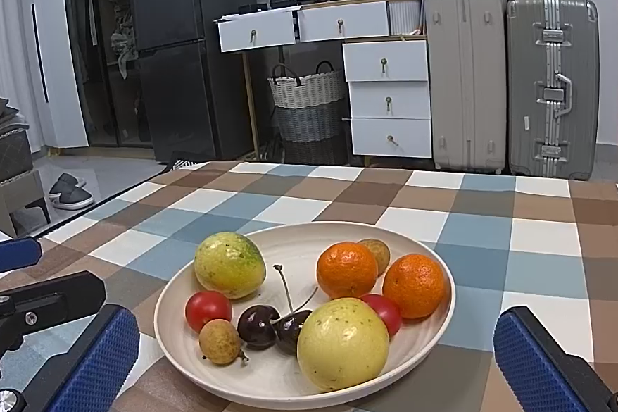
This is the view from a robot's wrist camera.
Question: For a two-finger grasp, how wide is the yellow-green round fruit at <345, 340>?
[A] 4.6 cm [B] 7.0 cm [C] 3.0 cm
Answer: [A]

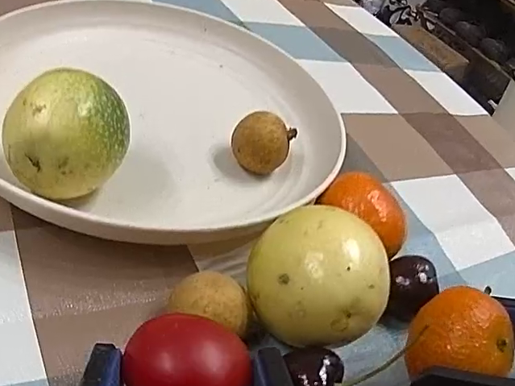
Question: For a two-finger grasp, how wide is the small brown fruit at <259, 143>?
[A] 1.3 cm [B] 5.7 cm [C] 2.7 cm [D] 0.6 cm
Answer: [C]

